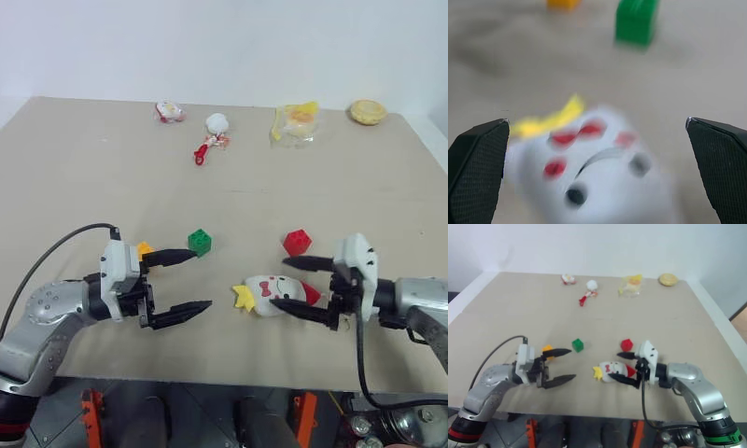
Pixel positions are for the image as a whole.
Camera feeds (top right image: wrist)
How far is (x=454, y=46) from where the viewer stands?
24.3 centimetres

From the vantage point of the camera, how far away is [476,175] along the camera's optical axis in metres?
0.068

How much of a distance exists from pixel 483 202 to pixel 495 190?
11mm

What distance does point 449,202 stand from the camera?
5.6 cm

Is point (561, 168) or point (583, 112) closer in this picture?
point (561, 168)

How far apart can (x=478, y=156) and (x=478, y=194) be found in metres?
0.010

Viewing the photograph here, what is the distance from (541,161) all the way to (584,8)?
211mm

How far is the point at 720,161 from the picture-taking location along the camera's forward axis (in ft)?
0.279

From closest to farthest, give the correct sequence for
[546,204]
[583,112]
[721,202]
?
[721,202] → [546,204] → [583,112]

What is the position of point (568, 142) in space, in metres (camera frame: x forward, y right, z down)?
(0.128, -0.014, 0.015)

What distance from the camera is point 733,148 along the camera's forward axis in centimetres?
7.8

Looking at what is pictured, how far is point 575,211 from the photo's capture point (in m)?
0.108

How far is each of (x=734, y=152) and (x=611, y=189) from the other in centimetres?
5.1

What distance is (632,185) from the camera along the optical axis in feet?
0.375

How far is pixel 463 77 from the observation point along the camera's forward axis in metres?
0.213

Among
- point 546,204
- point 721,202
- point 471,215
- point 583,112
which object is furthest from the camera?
point 583,112

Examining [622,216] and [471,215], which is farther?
[622,216]

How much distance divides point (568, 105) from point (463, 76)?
104 millimetres

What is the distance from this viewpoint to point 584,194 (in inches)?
4.32

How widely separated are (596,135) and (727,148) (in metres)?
0.064

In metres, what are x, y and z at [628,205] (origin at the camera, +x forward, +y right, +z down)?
(0.111, 0.013, 0.039)

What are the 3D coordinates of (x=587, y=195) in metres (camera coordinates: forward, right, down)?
(0.110, -0.004, 0.035)

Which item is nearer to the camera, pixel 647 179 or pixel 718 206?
pixel 718 206
